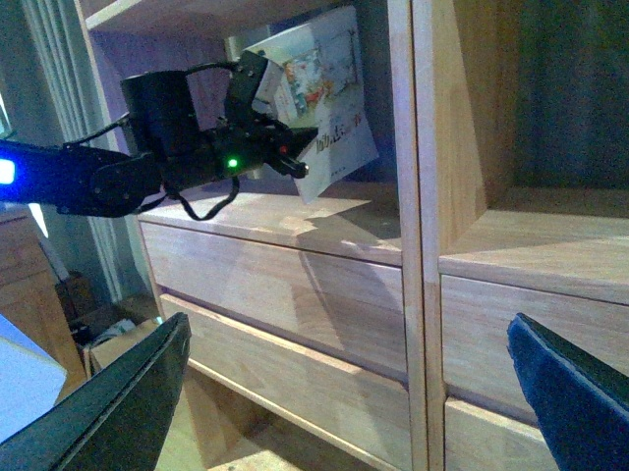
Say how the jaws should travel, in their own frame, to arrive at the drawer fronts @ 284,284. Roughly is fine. Left: 5 centimeters, down: 25 centimeters and forward: 36 centimeters
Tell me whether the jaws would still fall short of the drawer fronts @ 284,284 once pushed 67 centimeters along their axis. No
